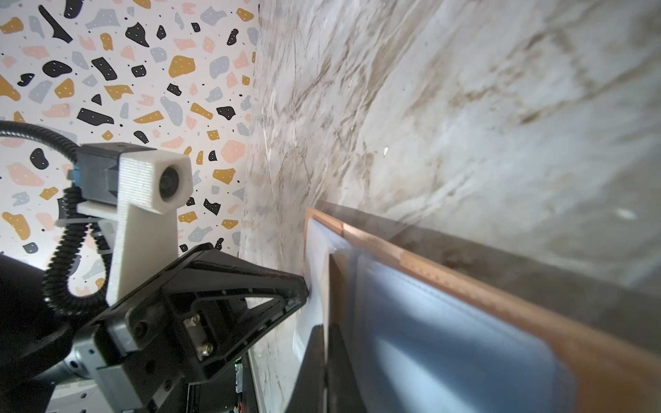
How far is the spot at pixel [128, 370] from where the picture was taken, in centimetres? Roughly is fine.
Around 11cm
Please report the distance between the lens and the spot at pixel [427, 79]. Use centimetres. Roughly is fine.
Around 9cm
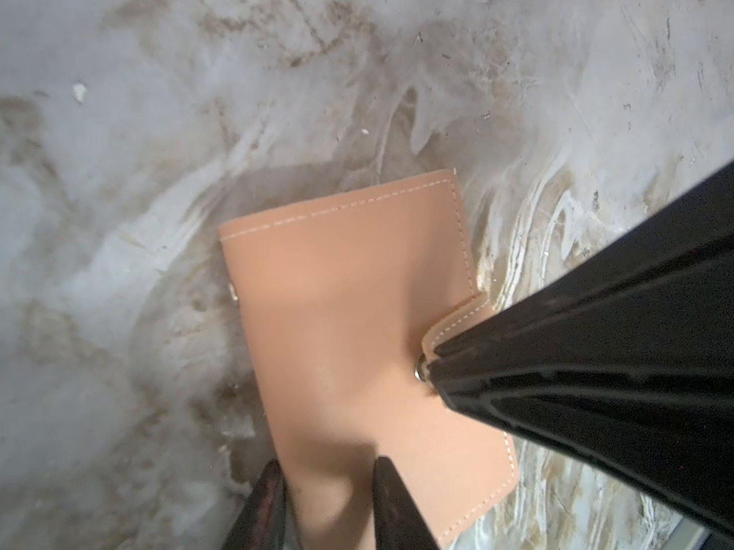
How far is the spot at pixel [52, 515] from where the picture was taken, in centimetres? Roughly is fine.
Around 6cm
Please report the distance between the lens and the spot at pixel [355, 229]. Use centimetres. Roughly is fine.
Around 8cm
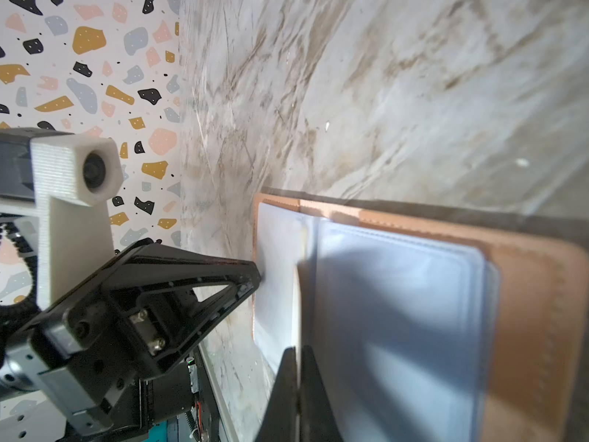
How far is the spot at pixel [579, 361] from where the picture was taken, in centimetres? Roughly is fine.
Around 5cm
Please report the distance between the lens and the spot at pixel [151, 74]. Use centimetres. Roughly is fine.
Around 55cm
